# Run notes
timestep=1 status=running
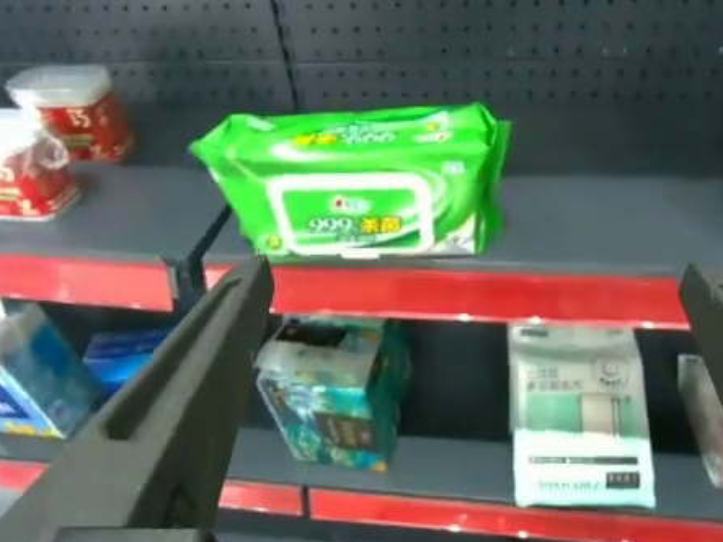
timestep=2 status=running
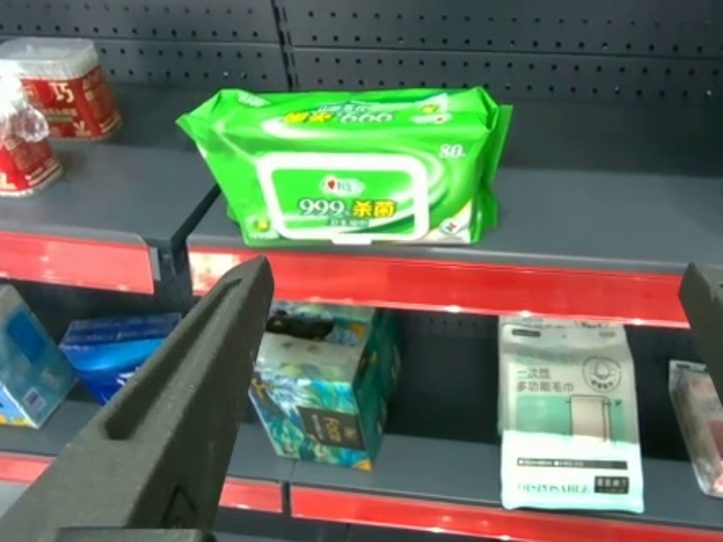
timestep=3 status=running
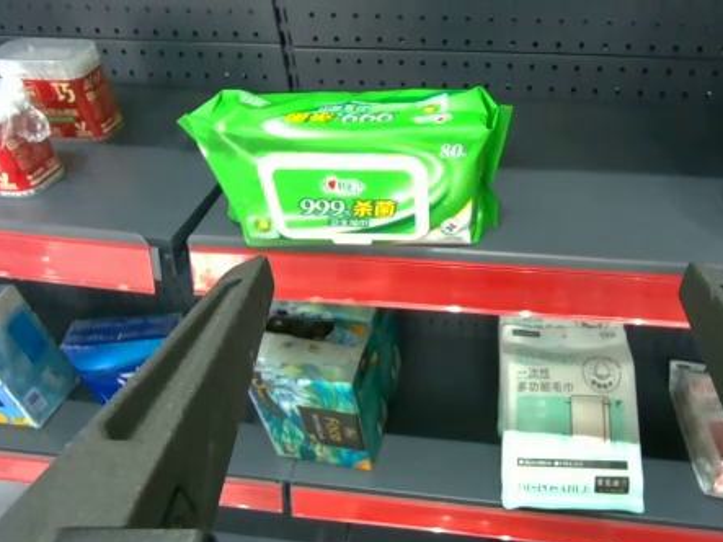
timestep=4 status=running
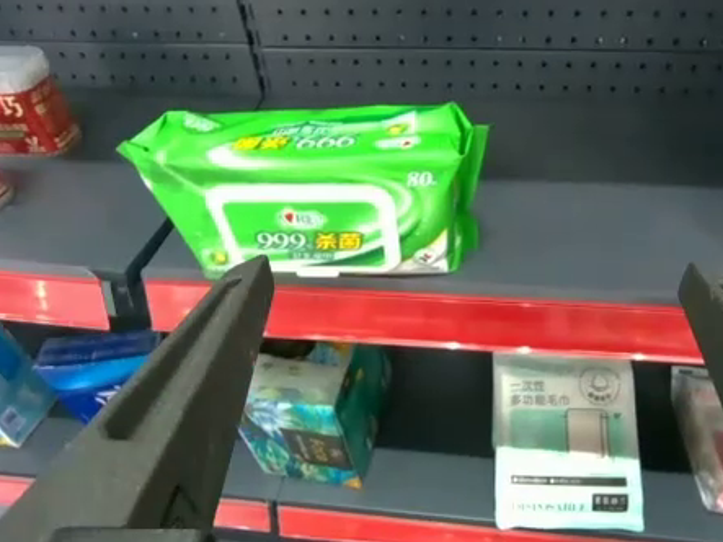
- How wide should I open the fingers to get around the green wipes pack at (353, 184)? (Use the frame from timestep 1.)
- 109 mm
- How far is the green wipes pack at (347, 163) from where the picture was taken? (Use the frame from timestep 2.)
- 346 mm
